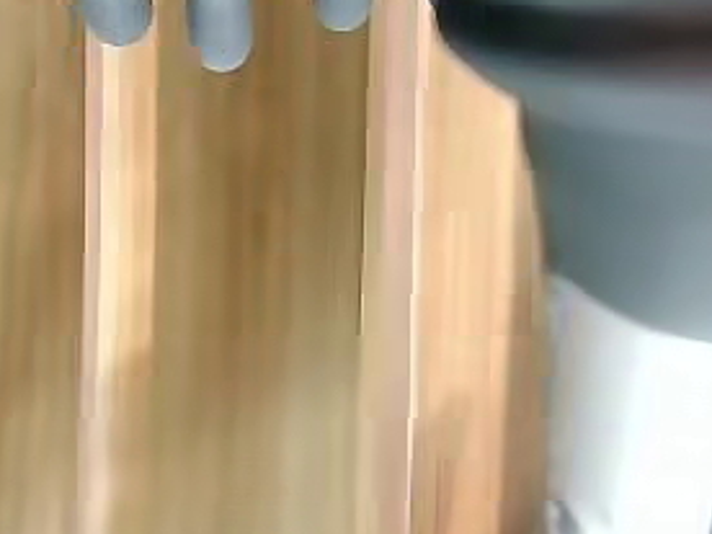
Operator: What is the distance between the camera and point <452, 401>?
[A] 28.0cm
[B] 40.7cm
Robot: [A] 28.0cm
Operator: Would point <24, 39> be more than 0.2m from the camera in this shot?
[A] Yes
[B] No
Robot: [A] Yes
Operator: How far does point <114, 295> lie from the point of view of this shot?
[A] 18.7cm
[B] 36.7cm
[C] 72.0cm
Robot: [B] 36.7cm
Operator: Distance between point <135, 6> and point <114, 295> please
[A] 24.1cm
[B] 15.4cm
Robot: [A] 24.1cm
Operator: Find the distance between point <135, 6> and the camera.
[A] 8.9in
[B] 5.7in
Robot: [B] 5.7in
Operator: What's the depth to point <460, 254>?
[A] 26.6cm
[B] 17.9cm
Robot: [A] 26.6cm
